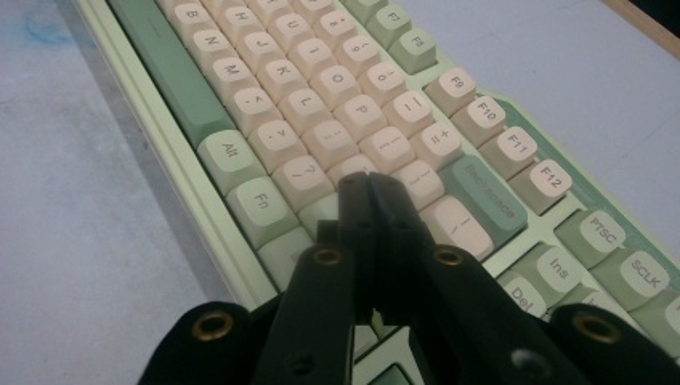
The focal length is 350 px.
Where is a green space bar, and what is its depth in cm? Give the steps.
Pixel: (194, 105)
Edges: (153, 76), (188, 54)
Size in pixels = √((188 − 153)² + (76 − 54)²) = 41 px
True size ≈ 1.7 cm
Depth = focal length × true size ÷ size in pixels = 350 × 1.7 ÷ 41 = 14.5 cm
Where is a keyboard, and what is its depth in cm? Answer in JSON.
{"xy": [291, 93], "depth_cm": 14.4}
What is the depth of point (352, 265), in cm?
7.0
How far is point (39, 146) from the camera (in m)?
0.142
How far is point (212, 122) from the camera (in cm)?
13.1
